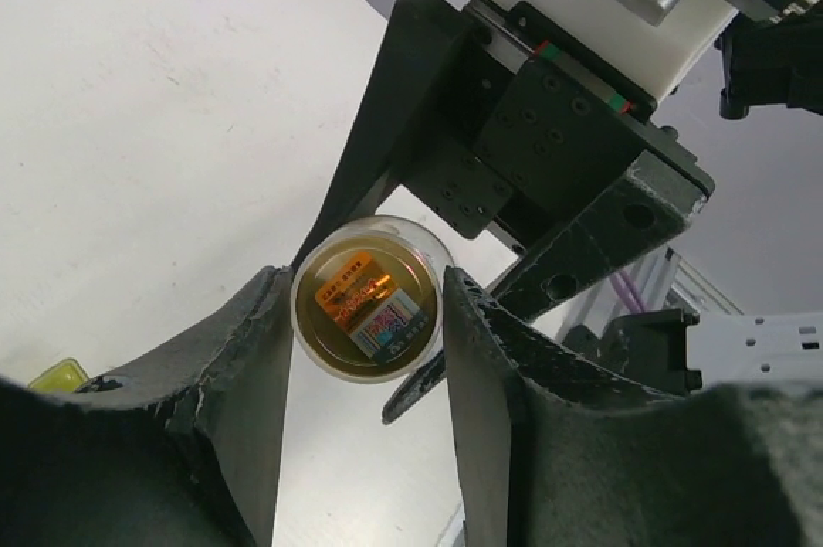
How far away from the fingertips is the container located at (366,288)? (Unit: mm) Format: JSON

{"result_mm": 7}

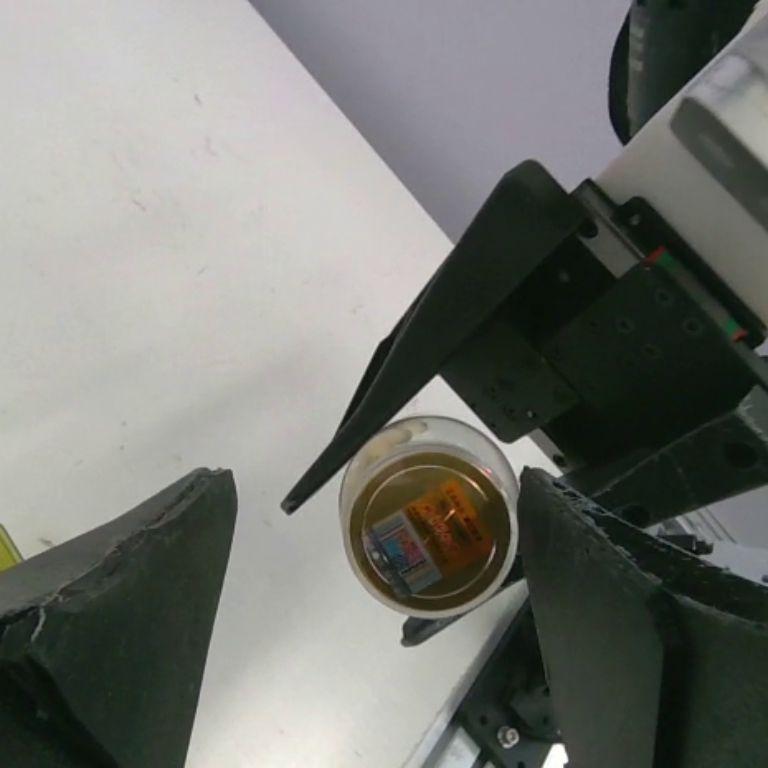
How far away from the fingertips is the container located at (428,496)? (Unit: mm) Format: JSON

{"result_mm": 13}

